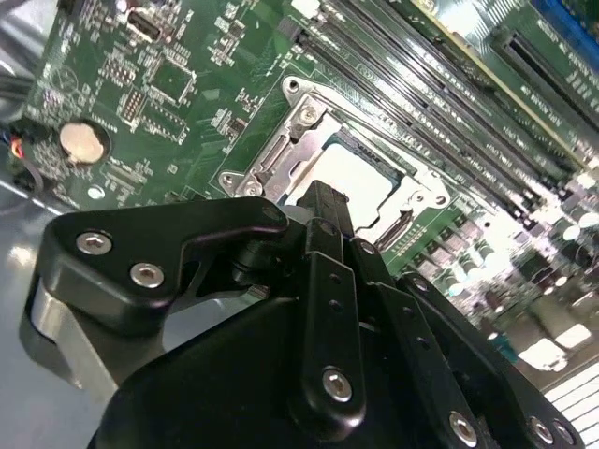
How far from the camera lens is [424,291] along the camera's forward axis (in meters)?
0.12

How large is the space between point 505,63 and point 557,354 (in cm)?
16.3

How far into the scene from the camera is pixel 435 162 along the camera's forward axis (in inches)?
7.20

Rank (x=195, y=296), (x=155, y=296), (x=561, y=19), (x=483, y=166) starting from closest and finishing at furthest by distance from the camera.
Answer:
1. (x=155, y=296)
2. (x=195, y=296)
3. (x=561, y=19)
4. (x=483, y=166)

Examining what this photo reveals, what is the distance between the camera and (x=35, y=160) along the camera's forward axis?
18.6 cm

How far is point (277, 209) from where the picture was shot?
0.12 m

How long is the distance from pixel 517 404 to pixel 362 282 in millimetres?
46

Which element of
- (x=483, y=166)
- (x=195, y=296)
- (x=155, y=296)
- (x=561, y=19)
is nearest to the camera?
(x=155, y=296)

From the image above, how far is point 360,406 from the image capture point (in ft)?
0.20

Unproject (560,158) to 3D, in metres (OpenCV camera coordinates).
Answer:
(0.128, -0.031, 0.179)

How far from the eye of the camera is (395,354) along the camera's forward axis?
3.23 inches

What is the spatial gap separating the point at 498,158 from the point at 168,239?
0.17 meters

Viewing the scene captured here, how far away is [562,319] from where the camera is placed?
0.21 m

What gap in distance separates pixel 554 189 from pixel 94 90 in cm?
22.2

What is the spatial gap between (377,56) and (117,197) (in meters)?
0.15

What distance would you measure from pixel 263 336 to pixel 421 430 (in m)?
0.03

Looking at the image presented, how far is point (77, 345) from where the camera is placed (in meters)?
0.07

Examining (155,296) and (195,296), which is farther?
(195,296)

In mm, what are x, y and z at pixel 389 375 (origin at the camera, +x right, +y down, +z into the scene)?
(20, 33, 80)

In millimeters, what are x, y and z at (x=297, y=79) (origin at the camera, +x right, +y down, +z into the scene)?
(0, -64, 164)

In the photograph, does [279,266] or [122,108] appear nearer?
[279,266]

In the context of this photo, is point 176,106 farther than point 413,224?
No

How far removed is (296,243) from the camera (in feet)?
0.38
